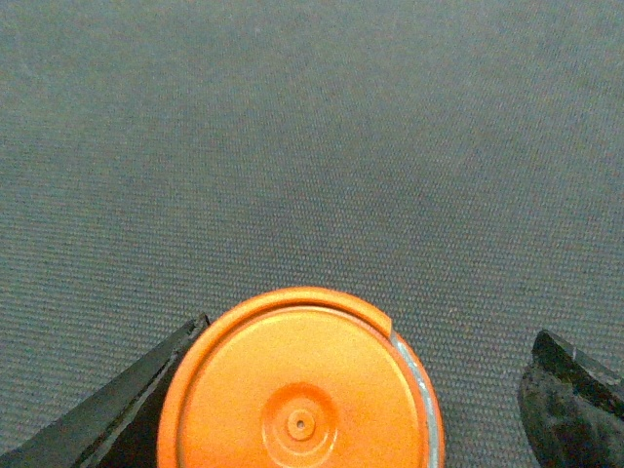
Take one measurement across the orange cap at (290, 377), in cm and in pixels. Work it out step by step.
Physical span ≈ 4.8 cm
Endpoints: (174, 377), (427, 377)
Apparent span = 427 - 174 = 253 px
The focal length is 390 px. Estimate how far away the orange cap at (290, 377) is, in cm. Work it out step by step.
Distance from the camera = focal length × physical span / apparent span = 390 × 4.8 / 253 = 7.4 cm
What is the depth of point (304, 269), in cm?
16.3
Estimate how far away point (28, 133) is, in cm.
21.5
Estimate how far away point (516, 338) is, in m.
0.145
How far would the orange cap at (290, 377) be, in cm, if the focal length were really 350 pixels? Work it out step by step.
Distance from the camera = focal length × physical span / apparent span = 350 × 4.8 / 253 = 6.6 cm
